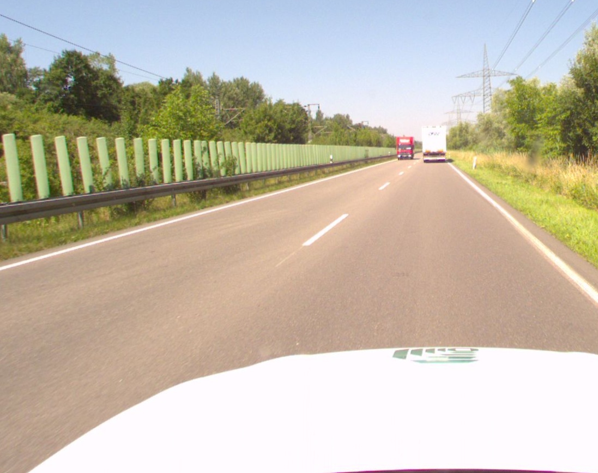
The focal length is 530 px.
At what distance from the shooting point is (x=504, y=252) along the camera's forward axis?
747 cm

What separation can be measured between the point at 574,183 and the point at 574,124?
9.69 metres

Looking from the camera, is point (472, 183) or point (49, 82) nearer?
point (472, 183)

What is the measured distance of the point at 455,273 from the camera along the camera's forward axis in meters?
6.47

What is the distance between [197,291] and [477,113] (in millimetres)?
60032

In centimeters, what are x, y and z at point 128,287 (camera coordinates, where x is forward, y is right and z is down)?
(700, -186, 52)

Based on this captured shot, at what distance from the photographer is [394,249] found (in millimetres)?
8198

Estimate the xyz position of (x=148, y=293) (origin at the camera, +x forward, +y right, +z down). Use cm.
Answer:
(660, -156, 56)

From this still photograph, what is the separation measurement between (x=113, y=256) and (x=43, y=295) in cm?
230

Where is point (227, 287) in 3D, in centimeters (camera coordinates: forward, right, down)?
(659, -73, 53)

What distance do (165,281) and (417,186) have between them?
1584cm

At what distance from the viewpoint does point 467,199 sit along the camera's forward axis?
15.3 meters

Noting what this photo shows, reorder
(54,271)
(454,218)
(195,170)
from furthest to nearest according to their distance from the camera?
(195,170) → (454,218) → (54,271)

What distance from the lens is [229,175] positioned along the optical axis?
1947 cm

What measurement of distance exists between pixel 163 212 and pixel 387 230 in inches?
249

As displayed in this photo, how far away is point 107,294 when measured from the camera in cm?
671

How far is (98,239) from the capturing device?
10.9 m

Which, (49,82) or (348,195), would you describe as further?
(49,82)

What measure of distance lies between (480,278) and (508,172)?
23.7m

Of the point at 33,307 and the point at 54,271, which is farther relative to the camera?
the point at 54,271

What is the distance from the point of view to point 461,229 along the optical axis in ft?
31.9

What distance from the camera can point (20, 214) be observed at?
34.6 ft

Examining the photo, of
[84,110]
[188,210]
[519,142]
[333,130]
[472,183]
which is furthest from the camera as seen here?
[84,110]
